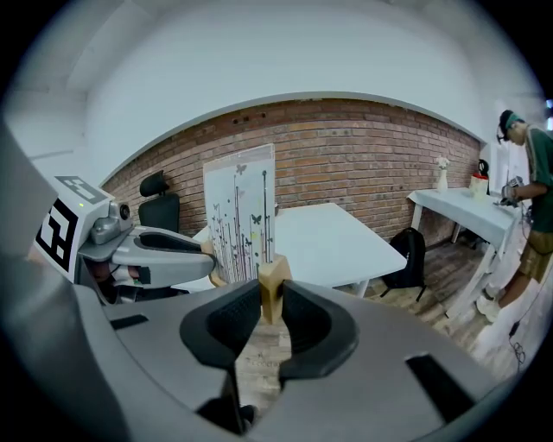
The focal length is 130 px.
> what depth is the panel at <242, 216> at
4.2 inches
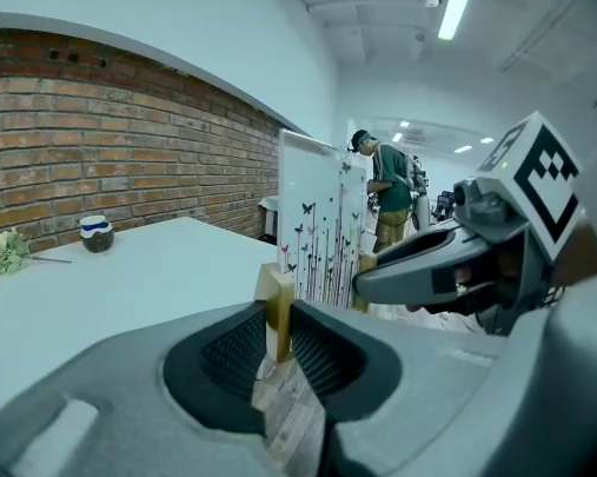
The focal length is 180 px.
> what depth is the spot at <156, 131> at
21.0 inches
